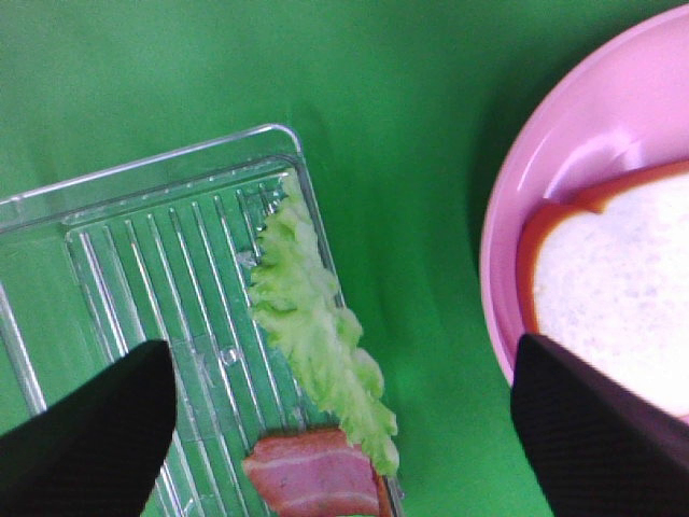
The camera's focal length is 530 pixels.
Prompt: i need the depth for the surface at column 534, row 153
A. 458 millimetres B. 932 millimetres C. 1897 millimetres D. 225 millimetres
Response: D

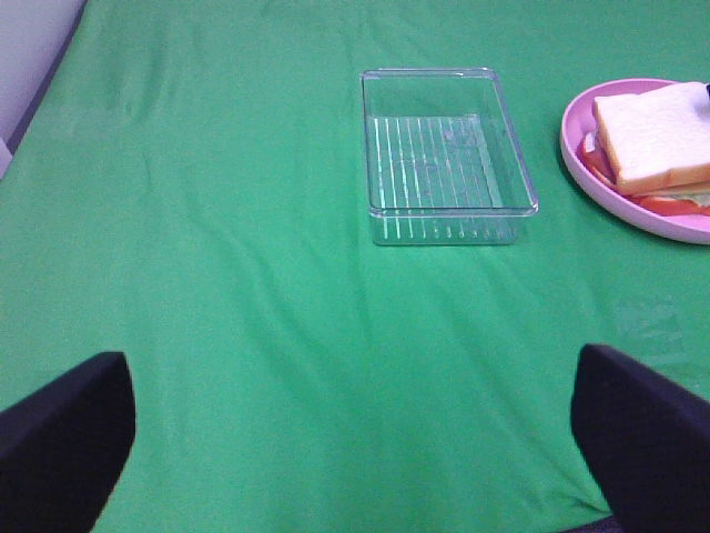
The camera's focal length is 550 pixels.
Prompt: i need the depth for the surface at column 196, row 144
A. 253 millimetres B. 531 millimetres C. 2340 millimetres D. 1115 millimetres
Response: B

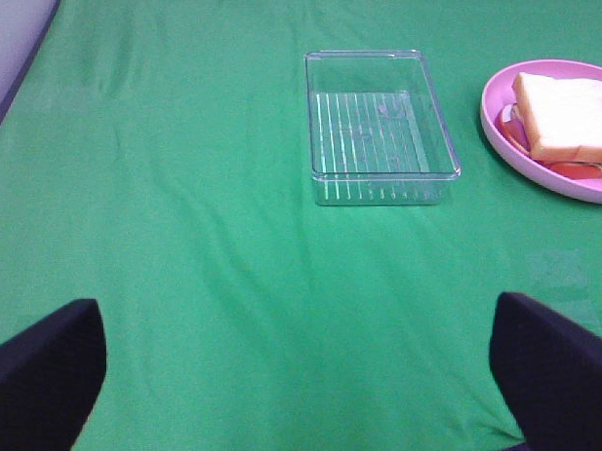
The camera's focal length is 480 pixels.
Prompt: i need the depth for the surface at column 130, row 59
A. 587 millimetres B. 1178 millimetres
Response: A

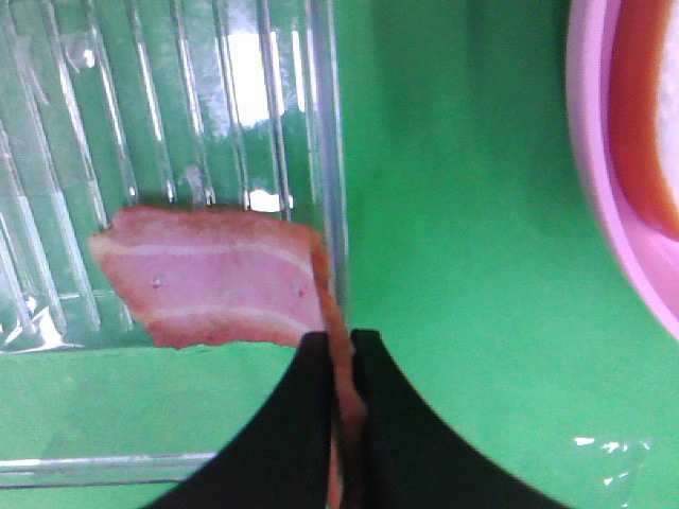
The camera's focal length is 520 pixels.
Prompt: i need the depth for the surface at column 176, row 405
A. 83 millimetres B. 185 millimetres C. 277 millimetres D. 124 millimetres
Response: B

